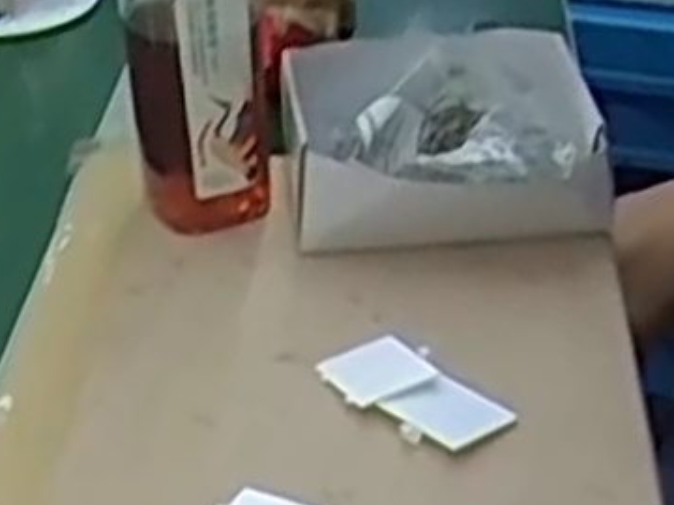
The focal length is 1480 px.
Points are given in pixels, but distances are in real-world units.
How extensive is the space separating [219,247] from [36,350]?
0.134 m

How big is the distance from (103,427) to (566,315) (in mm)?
253

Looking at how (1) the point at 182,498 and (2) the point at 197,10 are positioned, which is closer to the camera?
(1) the point at 182,498

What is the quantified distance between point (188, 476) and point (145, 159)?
0.287 metres

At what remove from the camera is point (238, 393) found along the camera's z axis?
0.775 metres

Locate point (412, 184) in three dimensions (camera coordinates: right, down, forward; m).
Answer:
(0.044, -0.039, 0.853)

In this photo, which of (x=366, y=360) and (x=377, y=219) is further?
(x=377, y=219)

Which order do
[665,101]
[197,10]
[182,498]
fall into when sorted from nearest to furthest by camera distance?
1. [182,498]
2. [197,10]
3. [665,101]

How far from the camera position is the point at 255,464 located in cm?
71.8

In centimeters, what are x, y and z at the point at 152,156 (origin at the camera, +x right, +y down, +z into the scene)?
(-11.6, -6.0, 93.5)

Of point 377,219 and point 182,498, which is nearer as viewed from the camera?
point 182,498

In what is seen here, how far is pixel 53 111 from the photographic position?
4.823ft

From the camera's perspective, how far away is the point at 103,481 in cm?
71.5

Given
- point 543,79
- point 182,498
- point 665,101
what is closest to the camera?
point 182,498

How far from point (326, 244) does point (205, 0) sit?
6.24 inches

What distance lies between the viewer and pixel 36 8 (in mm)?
1271

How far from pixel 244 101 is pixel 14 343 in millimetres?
196

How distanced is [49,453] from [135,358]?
76mm

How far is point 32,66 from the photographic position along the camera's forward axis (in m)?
1.430

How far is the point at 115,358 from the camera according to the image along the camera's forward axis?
79.7cm

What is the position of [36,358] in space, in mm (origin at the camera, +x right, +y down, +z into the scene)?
(-167, 59, 820)

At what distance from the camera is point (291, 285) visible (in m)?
0.865

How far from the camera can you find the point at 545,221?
846 mm
